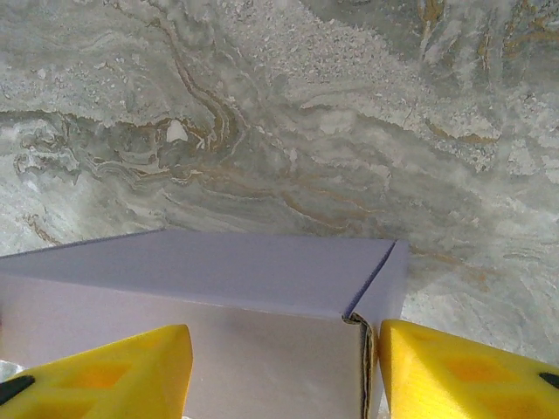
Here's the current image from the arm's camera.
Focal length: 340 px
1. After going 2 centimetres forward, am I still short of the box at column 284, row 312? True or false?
false
